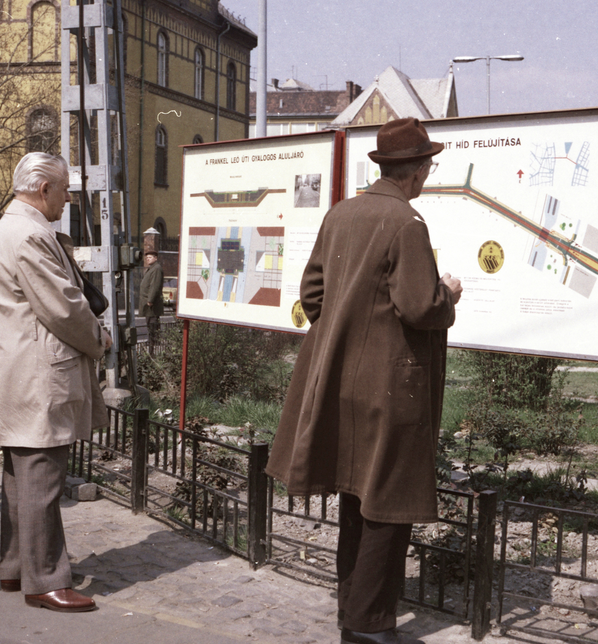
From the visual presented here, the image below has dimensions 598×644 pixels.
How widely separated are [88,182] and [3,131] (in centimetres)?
2705

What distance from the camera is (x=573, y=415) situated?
8.65 meters

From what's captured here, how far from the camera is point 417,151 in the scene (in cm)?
393

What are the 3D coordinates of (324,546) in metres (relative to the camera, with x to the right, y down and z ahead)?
(0.14, 1.19, 5.42)

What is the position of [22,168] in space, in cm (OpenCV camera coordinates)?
(-119, -66, 438)

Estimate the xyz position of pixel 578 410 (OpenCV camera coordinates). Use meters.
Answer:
(2.58, 0.82, 9.27)

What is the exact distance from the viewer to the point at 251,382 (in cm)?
1045

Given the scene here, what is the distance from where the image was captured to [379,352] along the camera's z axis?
3781 millimetres

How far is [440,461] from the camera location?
6.35 meters

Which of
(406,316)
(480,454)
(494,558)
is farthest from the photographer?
(480,454)

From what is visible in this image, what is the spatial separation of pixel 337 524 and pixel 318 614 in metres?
0.58

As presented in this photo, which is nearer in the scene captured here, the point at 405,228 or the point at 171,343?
the point at 405,228

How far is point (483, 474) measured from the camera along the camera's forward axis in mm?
6431

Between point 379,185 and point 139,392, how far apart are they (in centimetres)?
449

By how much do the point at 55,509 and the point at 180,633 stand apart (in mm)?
770

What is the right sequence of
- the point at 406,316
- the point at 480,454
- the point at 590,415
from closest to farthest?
the point at 406,316 → the point at 480,454 → the point at 590,415

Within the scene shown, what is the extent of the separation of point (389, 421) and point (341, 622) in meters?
1.03

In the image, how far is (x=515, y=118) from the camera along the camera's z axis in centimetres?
488

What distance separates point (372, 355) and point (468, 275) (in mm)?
1482

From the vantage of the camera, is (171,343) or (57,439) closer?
(57,439)

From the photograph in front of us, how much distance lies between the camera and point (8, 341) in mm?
4288

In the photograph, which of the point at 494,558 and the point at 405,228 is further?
the point at 494,558

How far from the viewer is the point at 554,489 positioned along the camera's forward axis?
6.40 metres
